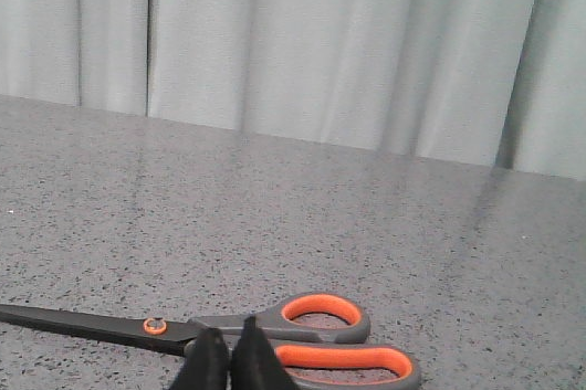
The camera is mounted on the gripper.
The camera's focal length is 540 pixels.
pre-approach fingertip alignment for the scissors seen at (211, 331): left: 4 millimetres, up: 11 millimetres
distance from camera to the scissors seen at (211, 331): 109 millimetres
